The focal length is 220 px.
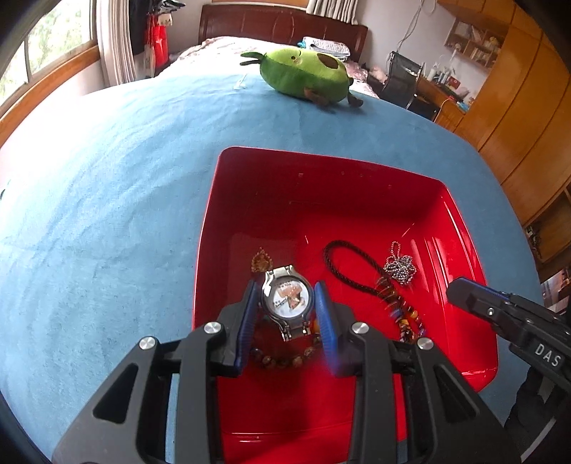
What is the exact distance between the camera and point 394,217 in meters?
0.253

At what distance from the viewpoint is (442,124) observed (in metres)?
1.580

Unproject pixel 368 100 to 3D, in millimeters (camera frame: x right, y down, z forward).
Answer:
(209, -343, 456)

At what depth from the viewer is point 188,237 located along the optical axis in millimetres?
193

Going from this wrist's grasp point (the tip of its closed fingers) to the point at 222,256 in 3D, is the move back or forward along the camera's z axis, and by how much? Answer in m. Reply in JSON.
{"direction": "forward", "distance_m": 0.050}

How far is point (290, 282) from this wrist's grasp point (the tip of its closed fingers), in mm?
11

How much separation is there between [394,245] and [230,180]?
19.2 centimetres

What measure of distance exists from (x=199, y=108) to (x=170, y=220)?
0.235 meters

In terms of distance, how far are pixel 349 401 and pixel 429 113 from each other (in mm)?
2439

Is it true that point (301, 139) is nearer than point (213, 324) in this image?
No

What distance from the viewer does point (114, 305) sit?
5.70 inches

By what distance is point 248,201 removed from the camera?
0.216 m

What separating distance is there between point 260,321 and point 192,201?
5.44 inches

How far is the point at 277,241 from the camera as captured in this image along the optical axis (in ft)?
0.688

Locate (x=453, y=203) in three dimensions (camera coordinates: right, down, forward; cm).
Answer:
(19.1, -3.5, 19.5)

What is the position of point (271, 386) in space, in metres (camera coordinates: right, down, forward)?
(-0.011, 0.119, 0.142)

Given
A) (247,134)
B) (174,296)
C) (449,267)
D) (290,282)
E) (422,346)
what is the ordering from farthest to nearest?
(247,134) > (449,267) > (174,296) > (290,282) > (422,346)

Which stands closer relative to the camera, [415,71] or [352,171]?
[352,171]

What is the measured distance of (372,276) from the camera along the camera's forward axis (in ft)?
0.686

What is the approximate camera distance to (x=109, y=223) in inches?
7.16

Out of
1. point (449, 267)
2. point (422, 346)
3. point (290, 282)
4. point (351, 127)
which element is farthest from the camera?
point (351, 127)

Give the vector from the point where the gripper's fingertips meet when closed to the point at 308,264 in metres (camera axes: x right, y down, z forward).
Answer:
(0.021, -0.007, 0.073)

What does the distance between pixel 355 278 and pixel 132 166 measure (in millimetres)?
302

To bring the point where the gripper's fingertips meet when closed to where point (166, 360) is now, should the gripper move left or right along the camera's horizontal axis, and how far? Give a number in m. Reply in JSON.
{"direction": "left", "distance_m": 0.045}

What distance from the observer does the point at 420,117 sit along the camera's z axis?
50.0 centimetres

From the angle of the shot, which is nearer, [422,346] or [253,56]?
[422,346]

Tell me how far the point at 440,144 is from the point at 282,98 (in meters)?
0.415
